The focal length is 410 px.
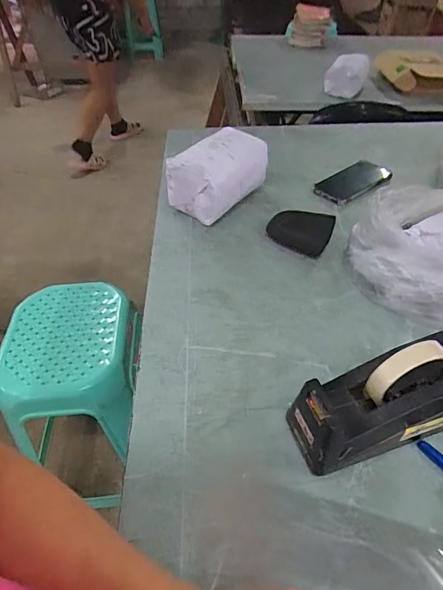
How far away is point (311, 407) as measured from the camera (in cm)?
40.7

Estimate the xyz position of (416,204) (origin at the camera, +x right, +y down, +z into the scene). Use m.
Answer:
(0.341, -0.158, 0.714)

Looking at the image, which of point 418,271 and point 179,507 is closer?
point 179,507

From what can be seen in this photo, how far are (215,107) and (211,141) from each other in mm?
2116

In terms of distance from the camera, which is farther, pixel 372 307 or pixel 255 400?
pixel 372 307

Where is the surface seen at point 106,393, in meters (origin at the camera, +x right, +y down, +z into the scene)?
(-0.238, 0.204, 0.847)

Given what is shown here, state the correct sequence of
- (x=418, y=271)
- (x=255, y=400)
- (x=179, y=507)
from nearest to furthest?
1. (x=179, y=507)
2. (x=255, y=400)
3. (x=418, y=271)

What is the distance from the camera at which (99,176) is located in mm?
2661

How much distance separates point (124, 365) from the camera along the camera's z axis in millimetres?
850

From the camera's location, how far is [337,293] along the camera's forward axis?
634 mm

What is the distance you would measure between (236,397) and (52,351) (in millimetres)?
541

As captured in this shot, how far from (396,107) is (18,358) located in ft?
5.275

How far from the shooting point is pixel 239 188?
771mm

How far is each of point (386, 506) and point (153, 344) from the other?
33.7 centimetres

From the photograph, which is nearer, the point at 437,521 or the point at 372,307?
the point at 437,521

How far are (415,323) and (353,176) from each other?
1.410ft

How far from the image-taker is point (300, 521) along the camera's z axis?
1.329 feet

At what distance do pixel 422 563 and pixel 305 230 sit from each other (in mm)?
514

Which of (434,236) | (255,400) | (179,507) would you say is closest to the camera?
(179,507)

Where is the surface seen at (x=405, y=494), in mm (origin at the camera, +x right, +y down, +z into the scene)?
(190, 206, 422)

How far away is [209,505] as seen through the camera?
418 mm

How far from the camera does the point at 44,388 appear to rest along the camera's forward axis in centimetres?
82.9

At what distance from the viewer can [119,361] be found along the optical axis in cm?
85.9
